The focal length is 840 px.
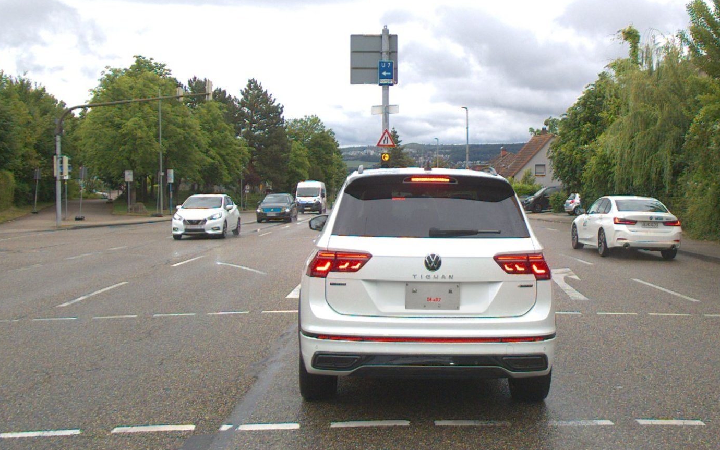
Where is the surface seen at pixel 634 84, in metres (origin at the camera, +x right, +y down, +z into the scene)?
(11.10, -5.42, 33.23)

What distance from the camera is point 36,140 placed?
6092cm

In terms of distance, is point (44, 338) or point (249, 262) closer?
point (44, 338)

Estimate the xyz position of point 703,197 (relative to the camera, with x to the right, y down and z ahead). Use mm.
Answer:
(10782, -803, 25755)

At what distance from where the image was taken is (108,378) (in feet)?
23.7

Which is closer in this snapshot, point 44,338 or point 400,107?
point 44,338

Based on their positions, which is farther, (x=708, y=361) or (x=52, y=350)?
(x=52, y=350)

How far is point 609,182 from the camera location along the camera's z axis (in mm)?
41228

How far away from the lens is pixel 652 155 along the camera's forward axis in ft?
105

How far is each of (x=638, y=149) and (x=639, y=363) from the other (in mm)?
26450

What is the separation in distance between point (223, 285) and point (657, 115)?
24087mm

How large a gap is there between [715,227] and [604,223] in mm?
6519

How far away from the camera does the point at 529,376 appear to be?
5.31m

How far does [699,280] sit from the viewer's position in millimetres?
14805

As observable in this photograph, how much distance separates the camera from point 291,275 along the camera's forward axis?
50.6 feet

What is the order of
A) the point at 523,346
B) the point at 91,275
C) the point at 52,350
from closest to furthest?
the point at 523,346 < the point at 52,350 < the point at 91,275

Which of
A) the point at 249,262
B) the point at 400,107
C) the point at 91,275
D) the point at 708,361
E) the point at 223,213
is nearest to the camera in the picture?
the point at 708,361

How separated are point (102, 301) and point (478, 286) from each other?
8261mm

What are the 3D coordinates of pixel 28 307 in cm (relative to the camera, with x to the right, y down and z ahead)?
(-448, 107, 1187)

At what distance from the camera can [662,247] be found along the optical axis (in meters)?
18.9

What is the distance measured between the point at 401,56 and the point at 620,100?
11805 millimetres

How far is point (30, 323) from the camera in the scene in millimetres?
10697

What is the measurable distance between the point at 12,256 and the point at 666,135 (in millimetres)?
22961
